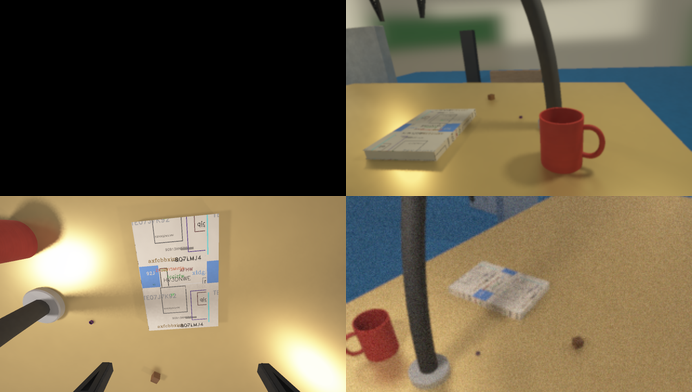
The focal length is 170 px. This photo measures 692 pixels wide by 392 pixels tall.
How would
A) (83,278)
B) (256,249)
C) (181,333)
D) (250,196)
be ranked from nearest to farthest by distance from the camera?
(250,196) → (256,249) → (83,278) → (181,333)

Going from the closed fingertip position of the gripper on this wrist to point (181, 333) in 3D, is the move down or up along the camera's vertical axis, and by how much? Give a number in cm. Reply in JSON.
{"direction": "down", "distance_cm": 5.7}

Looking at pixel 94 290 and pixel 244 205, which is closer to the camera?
pixel 244 205

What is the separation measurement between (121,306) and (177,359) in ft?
0.707

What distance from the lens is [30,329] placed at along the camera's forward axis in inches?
17.69

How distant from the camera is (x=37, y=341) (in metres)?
0.463

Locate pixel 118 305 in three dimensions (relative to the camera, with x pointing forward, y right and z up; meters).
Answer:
(0.418, -0.135, -0.028)

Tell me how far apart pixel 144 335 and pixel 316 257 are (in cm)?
43.9

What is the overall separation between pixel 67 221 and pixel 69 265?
0.308ft

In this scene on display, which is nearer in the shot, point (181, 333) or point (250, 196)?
point (250, 196)

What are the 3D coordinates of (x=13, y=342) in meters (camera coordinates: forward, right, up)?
(0.465, -0.440, -0.134)

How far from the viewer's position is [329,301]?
15.89 inches

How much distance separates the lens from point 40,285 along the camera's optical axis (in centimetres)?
40.4

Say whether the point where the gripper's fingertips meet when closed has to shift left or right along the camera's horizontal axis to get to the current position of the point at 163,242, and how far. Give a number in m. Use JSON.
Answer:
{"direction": "left", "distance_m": 0.028}

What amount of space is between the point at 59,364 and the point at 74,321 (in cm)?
16.2

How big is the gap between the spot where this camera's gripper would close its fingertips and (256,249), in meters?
0.338

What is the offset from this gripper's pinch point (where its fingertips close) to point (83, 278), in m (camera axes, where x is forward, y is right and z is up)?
(0.282, -0.219, 0.086)

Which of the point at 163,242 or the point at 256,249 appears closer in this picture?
the point at 163,242

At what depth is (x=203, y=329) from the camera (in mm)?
438

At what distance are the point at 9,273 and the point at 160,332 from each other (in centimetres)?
38.5

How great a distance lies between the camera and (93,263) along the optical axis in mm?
382

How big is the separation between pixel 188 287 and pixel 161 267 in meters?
0.075

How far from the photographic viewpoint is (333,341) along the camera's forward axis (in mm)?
443

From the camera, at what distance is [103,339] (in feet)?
1.497

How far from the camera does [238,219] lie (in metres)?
0.343

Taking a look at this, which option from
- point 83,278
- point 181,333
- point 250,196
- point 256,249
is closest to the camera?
point 250,196

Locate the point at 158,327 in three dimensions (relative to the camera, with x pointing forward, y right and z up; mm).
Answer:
(413, -37, -84)
